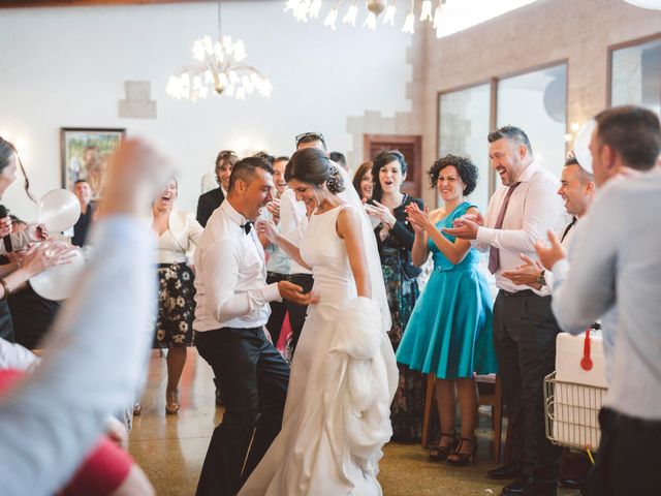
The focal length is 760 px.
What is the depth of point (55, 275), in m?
3.19
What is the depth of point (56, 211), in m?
3.96
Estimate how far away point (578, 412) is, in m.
3.04
